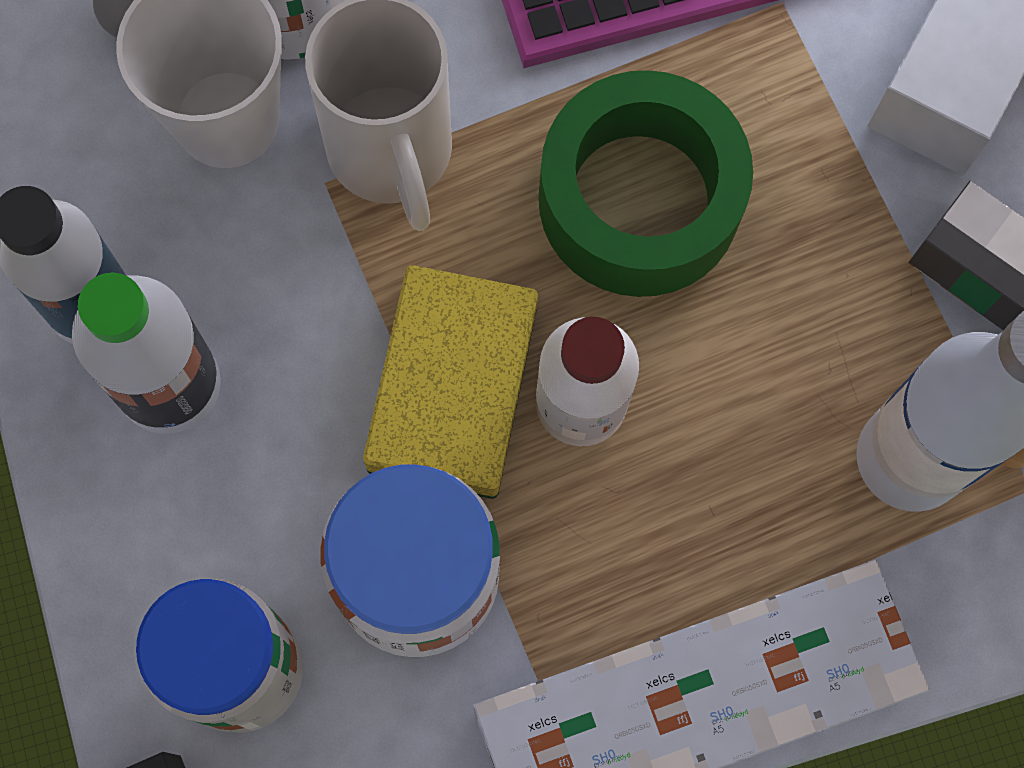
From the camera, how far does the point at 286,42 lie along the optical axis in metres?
0.95

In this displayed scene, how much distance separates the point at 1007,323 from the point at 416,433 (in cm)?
32.5

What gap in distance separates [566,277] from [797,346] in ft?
0.43

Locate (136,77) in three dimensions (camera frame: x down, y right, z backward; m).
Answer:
(-0.158, -0.194, -0.893)

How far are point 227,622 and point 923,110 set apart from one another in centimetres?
45.5

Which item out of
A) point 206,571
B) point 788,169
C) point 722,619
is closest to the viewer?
point 722,619

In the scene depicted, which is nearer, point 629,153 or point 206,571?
point 206,571

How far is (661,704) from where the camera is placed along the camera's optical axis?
0.83 metres

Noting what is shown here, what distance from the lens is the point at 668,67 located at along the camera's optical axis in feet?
3.22

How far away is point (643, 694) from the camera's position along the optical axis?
82.8 centimetres

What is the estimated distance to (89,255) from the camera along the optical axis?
0.84 meters

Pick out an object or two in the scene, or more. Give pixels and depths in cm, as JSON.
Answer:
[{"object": "cup", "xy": [206, 73], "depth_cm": 96.9}]

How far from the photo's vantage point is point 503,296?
3.000 feet

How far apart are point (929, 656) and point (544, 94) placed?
373 millimetres

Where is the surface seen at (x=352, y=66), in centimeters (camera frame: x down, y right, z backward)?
(-17.1, -8.6, -93.2)

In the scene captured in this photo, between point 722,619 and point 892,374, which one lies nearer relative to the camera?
point 722,619

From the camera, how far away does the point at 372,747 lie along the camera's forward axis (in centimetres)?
88.7

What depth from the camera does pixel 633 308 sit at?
3.103 feet
